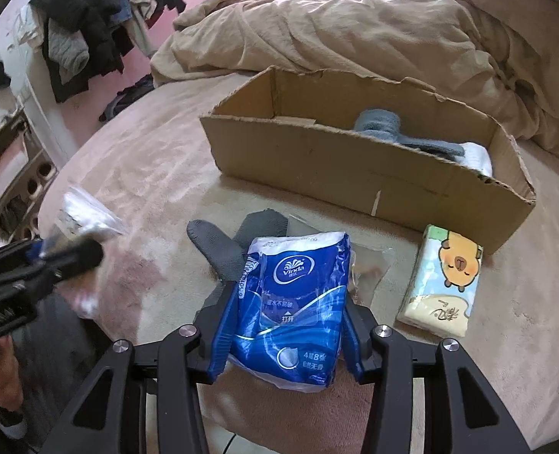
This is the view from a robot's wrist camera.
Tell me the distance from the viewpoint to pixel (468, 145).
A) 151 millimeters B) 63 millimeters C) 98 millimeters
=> A
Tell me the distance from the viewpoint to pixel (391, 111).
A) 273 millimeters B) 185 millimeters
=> B
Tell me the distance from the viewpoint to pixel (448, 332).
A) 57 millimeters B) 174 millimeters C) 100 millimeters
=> C
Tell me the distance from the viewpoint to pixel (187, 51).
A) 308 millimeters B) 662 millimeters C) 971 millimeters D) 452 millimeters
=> D
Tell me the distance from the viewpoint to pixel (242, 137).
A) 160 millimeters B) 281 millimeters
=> A
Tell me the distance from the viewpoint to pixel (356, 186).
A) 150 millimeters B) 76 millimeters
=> A
